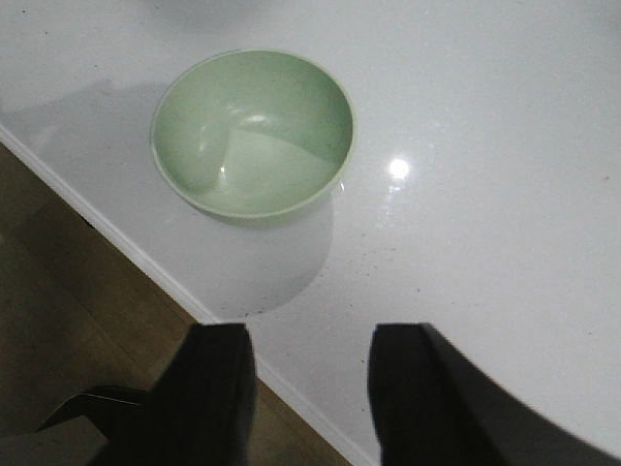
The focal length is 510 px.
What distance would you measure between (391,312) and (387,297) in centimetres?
1.1

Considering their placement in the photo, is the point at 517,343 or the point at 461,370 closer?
the point at 461,370

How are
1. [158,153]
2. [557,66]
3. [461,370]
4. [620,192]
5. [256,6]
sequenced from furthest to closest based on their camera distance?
[256,6] > [557,66] > [620,192] > [158,153] > [461,370]

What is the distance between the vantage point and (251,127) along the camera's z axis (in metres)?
0.377

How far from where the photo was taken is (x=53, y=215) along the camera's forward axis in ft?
3.903

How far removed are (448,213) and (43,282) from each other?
103.0 cm

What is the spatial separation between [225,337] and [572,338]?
0.979 feet

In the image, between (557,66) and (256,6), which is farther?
(256,6)

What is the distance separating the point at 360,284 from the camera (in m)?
0.348

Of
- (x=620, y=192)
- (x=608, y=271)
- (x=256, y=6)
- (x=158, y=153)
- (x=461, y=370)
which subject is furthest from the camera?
(x=256, y=6)

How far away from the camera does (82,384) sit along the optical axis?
103.5 cm

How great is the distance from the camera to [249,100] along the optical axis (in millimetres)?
374

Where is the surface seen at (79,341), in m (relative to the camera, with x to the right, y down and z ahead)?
(-0.487, 0.228, 1.070)

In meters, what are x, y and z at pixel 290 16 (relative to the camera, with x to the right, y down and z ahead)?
(-0.017, -0.192, 0.450)

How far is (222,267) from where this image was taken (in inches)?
13.88

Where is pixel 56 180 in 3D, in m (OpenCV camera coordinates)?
(-0.193, -0.040, 0.384)

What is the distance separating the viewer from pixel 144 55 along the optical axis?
0.431m

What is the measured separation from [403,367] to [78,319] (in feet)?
3.710

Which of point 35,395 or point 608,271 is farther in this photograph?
point 35,395

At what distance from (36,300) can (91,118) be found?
0.853 m

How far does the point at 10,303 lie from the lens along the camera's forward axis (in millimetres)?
1104

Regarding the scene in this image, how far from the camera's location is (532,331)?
0.335 m

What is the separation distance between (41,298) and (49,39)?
2.696 ft
